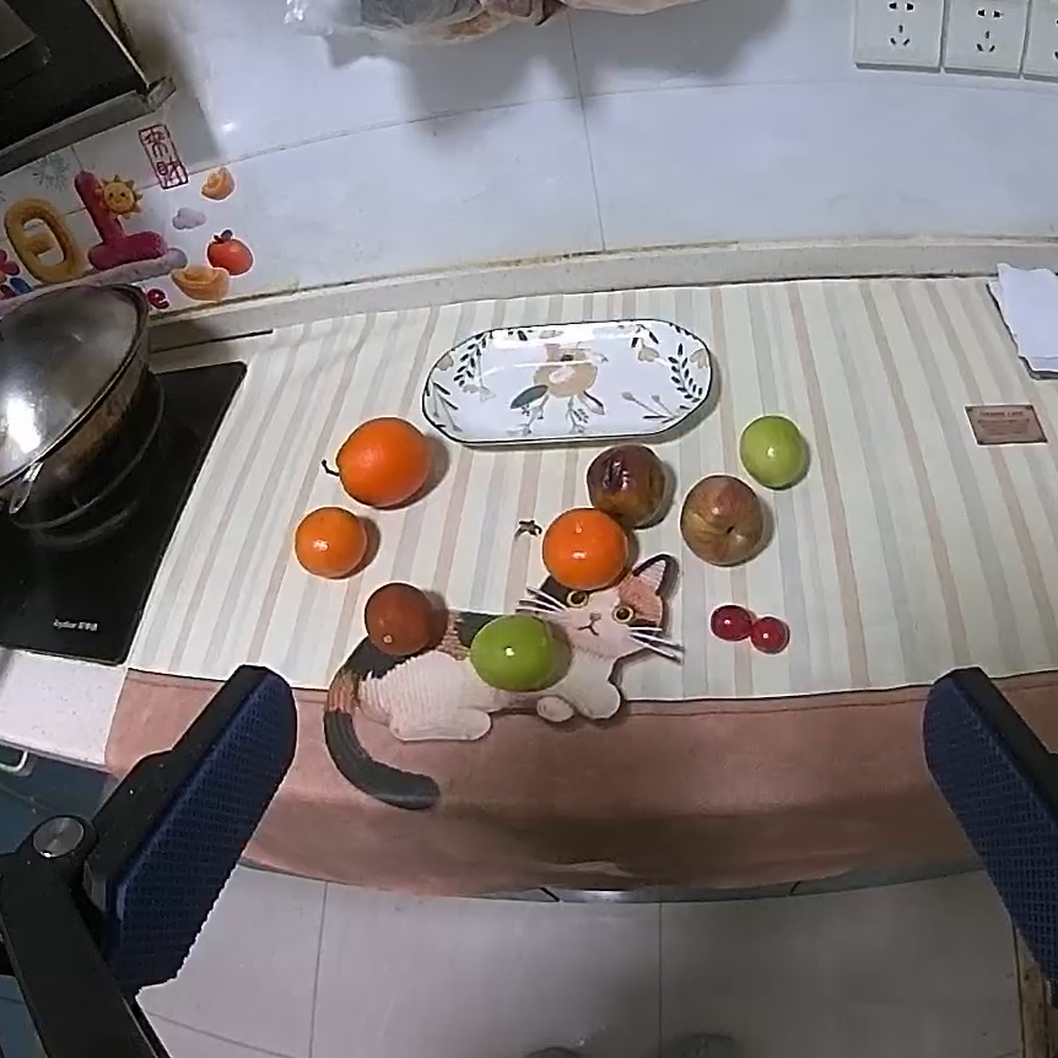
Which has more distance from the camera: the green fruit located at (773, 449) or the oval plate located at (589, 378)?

oval plate

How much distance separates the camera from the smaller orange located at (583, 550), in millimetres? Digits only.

566

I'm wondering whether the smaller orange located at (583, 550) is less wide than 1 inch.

No

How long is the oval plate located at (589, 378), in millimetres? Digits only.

279

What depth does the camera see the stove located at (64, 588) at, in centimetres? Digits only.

63.7

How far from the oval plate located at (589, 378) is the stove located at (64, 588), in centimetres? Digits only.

59.9

